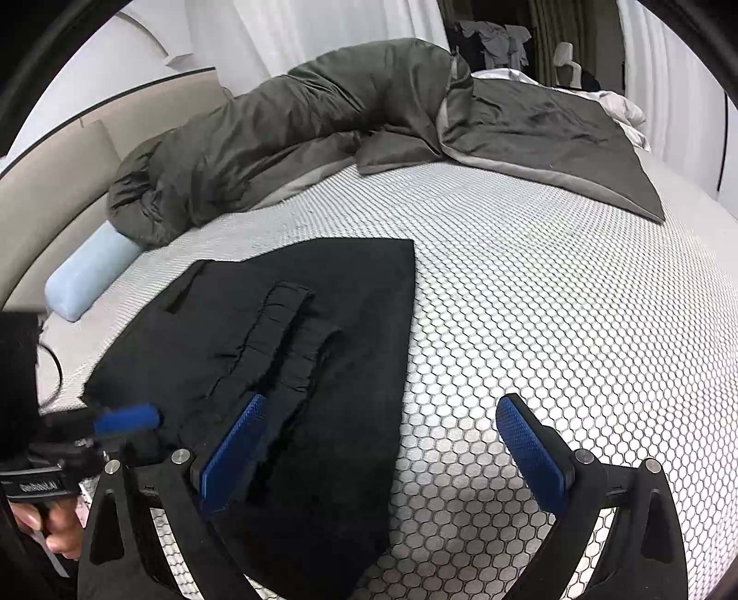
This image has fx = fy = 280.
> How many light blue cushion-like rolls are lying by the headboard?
There is one light blue roll by the headboard.
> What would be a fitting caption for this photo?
A gripper reaches towards a black garment spread on a bed.
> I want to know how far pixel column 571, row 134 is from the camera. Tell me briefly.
Maybe 45.5 cm.
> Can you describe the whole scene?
A black piece of clothing lies on a bed with a white honeycomb-patterned surface, and a dark grey duvet is bunched up at the far side. A beige headboard and a light blue cushion-like roll are on the left, with white curtains behind. Black gripper jaws with blue pads reach in from the bottom, and a hand holds another device at the left edge.
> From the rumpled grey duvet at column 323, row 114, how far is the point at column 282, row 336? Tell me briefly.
Just about 61.4 cm.
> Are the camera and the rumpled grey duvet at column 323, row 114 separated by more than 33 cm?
Yes.
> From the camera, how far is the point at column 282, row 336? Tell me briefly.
Roughly 20.7 cm from the viewpoint.
